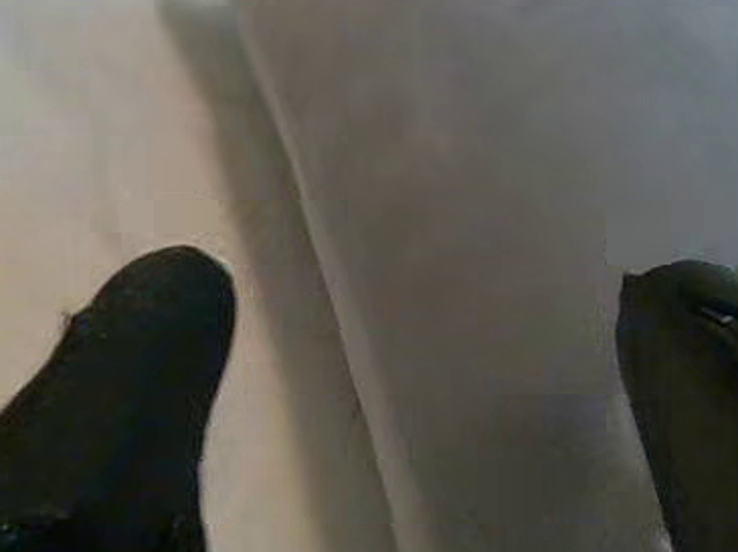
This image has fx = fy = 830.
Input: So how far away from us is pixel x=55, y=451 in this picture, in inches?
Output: I'd estimate 2.5 in.
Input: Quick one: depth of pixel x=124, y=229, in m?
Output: 0.262 m or so.
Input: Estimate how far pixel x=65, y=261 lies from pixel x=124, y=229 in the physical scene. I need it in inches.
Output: Somewhere around 0.9 in.
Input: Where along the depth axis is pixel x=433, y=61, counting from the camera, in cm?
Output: Depth: 20.2 cm.
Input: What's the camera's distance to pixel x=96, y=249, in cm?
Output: Depth: 25.4 cm.
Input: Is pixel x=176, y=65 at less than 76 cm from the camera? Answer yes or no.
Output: yes
